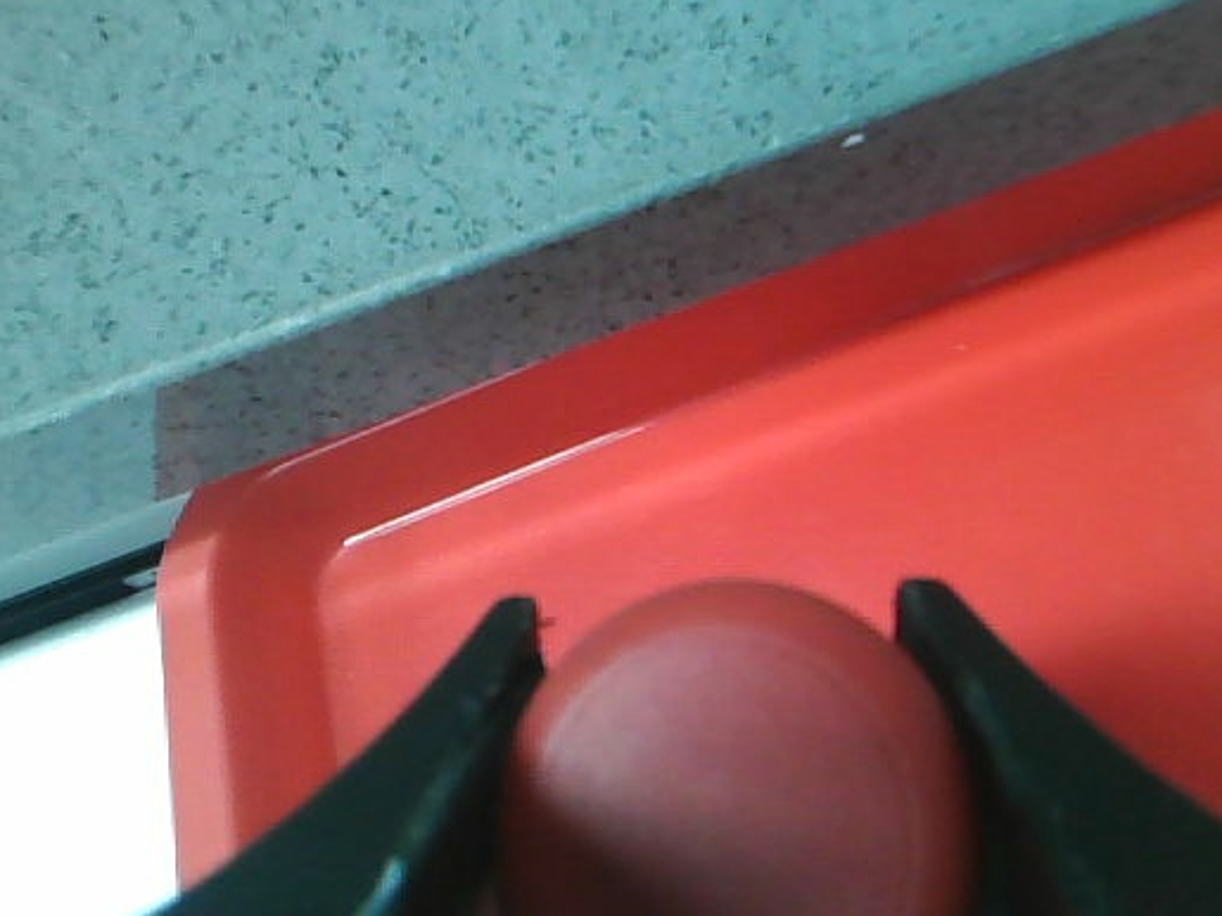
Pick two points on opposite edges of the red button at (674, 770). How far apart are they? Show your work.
Real size ≈ 3.3 cm
Opposite edges: (516, 770), (962, 770)
Apparent size = 962 − 516 = 446 px
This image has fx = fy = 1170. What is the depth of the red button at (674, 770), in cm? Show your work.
Distance = focal length × real size / apparent size = 1170 × 3.3 / 446 = 8.7 cm
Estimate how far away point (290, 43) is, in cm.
24.8
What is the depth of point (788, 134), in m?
0.212
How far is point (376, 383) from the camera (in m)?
0.236
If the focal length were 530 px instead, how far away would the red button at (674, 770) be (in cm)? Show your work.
Distance = focal length × real size / apparent size = 530 × 3.3 / 446 = 3.9 cm
